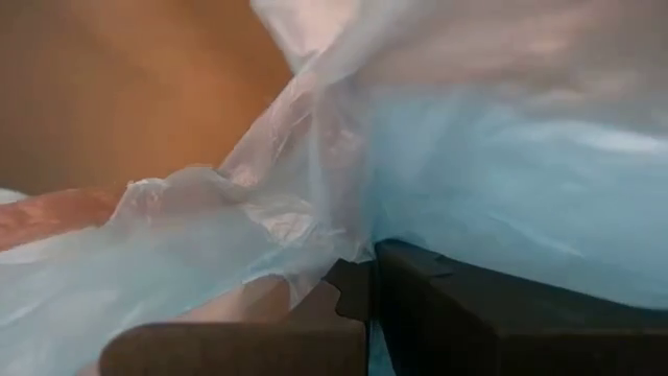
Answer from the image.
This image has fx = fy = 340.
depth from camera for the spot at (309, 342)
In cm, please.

Roughly 3 centimetres.

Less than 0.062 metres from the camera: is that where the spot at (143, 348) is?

Yes

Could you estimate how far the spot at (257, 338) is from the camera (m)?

About 0.03 metres.

